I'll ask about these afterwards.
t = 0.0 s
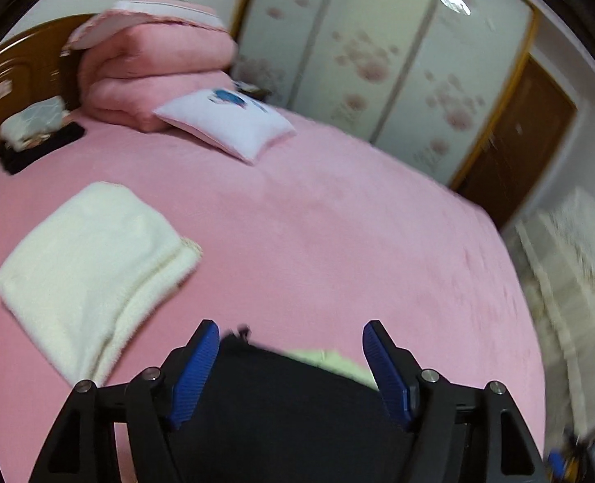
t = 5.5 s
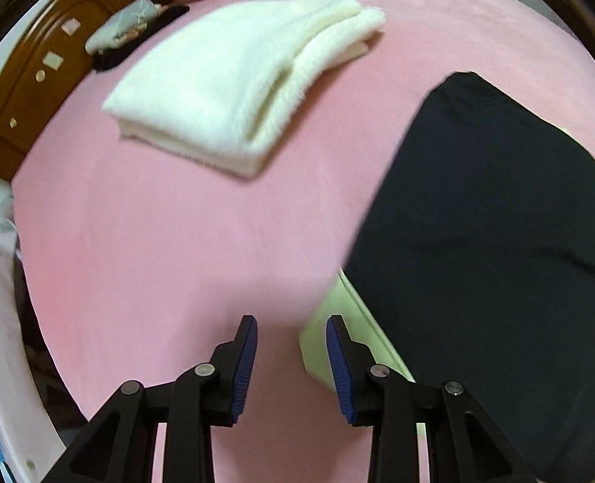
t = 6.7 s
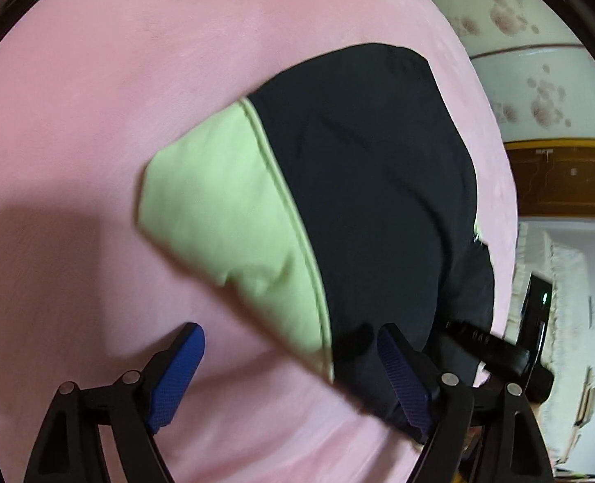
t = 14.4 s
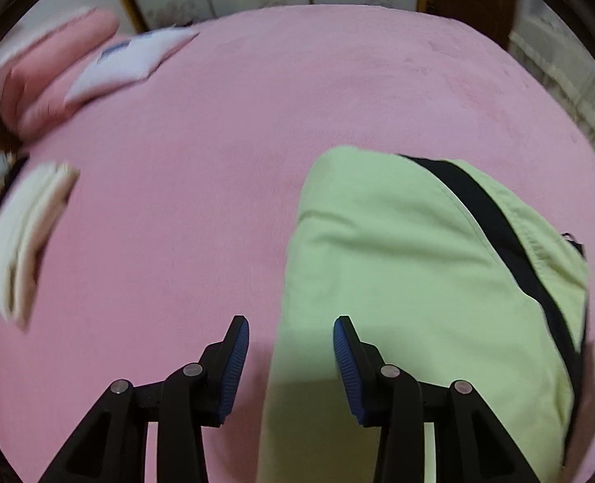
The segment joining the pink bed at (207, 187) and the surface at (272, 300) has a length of 0.129 meters.
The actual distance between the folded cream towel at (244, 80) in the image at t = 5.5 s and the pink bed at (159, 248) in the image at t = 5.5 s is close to 0.164 meters.
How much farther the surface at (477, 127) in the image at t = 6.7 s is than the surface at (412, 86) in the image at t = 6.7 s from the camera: 0.210 meters.
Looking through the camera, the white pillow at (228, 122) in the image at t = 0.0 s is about 0.619 meters away.
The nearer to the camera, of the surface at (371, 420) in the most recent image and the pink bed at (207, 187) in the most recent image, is the surface at (371, 420) in the most recent image.
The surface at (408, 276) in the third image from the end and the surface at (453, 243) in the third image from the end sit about 0.039 meters from each other.
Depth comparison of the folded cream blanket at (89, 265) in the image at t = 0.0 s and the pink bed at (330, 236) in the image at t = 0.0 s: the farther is the pink bed.
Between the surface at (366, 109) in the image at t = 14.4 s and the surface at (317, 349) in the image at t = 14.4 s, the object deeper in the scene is the surface at (366, 109) in the image at t = 14.4 s.
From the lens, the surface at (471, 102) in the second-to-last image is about 0.409 meters away.
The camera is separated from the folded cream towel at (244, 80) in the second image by 0.184 meters.
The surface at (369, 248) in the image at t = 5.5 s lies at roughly 0.155 meters from the camera.
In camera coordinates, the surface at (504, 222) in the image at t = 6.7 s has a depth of 0.498 meters.
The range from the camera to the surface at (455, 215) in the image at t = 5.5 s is 0.146 meters.
